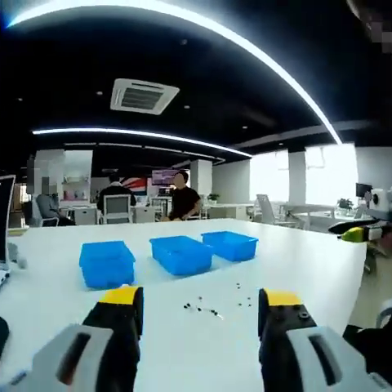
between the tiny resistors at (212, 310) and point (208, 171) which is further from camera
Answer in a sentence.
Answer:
Seen from the camera, of the tiny resistors at (212, 310) and point (208, 171) the further one is point (208, 171).
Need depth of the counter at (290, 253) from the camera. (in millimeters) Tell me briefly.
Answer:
The counter at (290, 253) is at a depth of 502 mm.
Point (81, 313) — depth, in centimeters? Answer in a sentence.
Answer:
Relative to the camera, point (81, 313) sits at a depth of 17.6 cm.
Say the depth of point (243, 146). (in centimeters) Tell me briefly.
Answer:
The depth of point (243, 146) is 464.7 cm.
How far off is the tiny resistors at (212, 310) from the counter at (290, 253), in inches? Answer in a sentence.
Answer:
The direct distance between the counter at (290, 253) and the tiny resistors at (212, 310) works out to 15.8 in.
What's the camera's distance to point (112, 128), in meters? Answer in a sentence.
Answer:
Relative to the camera, point (112, 128) sits at a depth of 3.246 m.
